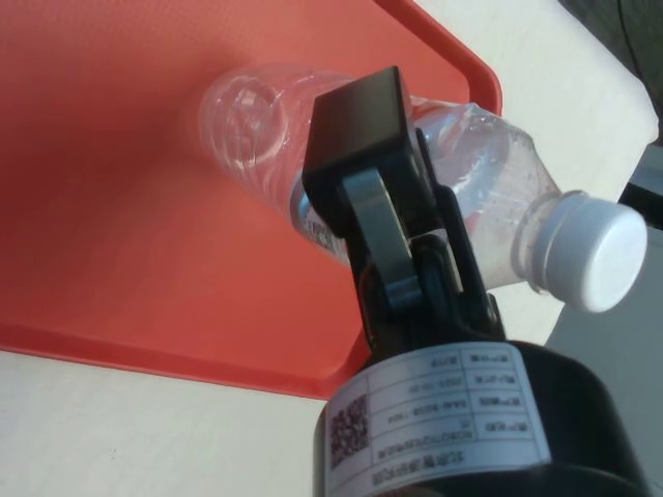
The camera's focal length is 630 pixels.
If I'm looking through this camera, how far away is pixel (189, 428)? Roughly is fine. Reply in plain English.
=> Close to 41 cm.
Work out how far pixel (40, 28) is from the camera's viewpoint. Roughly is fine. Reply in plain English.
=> The depth is 28 cm.
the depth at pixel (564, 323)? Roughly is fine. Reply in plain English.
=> About 126 cm.
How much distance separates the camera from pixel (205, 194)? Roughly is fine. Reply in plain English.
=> 35 cm from the camera.
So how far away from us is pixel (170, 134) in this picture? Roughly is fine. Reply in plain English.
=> It's about 33 cm away.
